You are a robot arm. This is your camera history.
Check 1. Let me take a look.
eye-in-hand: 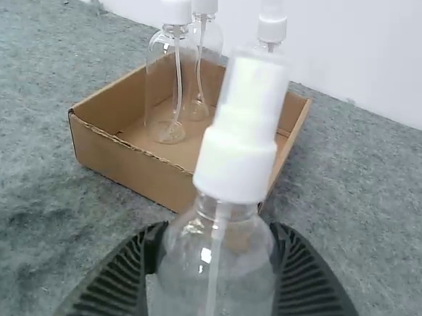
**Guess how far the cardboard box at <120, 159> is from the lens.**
26.7 cm, roughly.

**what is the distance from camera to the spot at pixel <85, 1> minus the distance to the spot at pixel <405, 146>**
Approximately 19.4 cm.

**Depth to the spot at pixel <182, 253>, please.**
It's about 10.6 cm away.

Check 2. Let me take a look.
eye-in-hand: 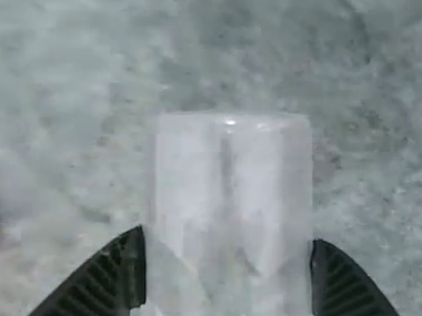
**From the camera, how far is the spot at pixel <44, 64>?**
About 16.7 cm from the camera.

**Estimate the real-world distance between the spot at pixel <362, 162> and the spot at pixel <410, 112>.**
Straight line: 1.9 cm.

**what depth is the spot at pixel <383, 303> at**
Looks like 10.2 cm.

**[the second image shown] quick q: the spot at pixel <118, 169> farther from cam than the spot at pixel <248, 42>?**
yes

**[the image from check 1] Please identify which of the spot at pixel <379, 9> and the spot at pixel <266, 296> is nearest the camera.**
The spot at pixel <266, 296> is closer to the camera.

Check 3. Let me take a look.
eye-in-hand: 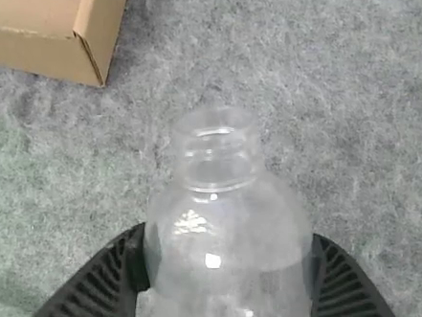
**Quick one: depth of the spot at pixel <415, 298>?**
Estimated at 19.4 cm.

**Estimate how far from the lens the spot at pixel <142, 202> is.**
Approximately 19.8 cm.

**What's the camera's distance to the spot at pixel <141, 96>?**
20.8 cm from the camera.

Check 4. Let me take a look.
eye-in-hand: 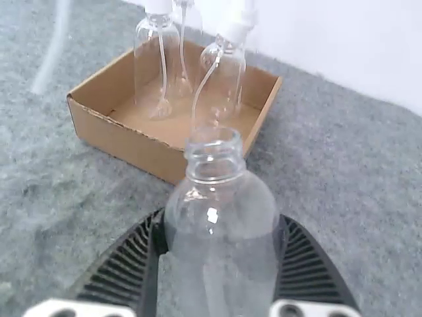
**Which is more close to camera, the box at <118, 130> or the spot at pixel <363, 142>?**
I'd say the box at <118, 130>.

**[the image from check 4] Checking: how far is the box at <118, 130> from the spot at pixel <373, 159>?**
I get 31.0 cm.

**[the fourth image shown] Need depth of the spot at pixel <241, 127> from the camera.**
39.3 cm.

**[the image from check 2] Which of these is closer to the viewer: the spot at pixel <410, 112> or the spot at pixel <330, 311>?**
The spot at pixel <330, 311> is the nearer one.

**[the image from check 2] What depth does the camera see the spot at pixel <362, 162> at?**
It's about 14.1 cm away.

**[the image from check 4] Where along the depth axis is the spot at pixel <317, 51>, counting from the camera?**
About 49.6 cm.

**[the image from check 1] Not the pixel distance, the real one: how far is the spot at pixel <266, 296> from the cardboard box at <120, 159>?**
About 19.0 cm.

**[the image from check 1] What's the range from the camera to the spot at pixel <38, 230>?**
Roughly 24.5 cm.

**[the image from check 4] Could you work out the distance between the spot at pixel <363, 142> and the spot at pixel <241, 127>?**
My estimate is 16.6 cm.

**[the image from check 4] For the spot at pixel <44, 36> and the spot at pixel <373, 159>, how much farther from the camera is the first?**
The spot at pixel <44, 36> is 9.3 cm farther back.

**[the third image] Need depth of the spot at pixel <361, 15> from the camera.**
Maybe 22.0 cm.

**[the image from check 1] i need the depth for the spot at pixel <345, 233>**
Maybe 28.9 cm.

